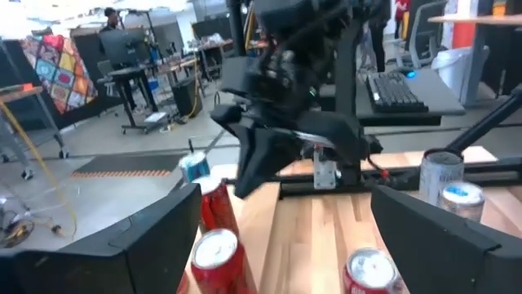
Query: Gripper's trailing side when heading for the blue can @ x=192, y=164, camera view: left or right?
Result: right
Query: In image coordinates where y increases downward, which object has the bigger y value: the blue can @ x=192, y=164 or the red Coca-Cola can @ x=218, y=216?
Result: the red Coca-Cola can
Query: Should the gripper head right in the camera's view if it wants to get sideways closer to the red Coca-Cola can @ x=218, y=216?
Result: no
